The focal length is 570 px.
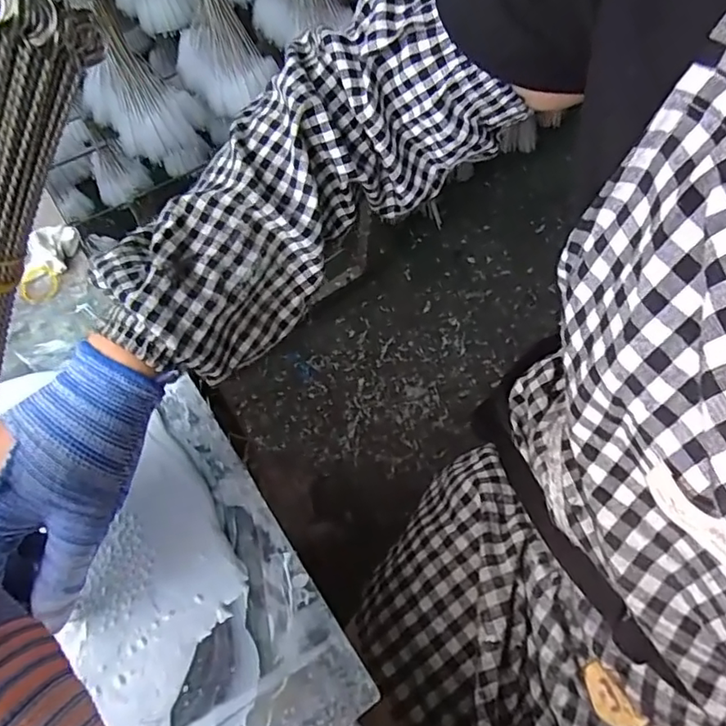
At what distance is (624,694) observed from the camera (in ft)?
1.132

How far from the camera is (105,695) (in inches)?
12.04

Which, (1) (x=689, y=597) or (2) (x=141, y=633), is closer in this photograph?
(1) (x=689, y=597)

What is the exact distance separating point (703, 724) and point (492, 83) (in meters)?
0.360

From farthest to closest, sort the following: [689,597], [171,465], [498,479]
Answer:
[498,479], [171,465], [689,597]

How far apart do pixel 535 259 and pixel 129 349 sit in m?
1.160

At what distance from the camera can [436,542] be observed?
445 millimetres

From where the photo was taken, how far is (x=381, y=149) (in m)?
0.323

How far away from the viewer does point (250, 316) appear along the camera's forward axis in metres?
0.330

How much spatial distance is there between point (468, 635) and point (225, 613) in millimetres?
174

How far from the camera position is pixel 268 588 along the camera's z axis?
13.41 inches

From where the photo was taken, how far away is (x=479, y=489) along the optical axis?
1.452 feet

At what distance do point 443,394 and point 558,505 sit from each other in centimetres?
78.6

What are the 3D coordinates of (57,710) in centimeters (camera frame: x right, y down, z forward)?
(-9.9, 11.1, 18.7)

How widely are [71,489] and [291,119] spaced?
22.0cm

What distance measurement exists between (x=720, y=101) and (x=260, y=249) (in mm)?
220

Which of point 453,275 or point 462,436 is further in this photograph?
point 453,275

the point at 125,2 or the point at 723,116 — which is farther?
the point at 125,2

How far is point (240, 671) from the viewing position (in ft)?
1.053

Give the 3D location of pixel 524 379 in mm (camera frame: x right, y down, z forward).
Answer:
(128, 12, 460)

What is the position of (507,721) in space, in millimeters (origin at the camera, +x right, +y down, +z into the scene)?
(93, 232, 392)

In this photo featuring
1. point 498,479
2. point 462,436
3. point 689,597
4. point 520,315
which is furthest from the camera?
point 520,315

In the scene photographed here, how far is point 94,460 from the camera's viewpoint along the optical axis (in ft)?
0.896
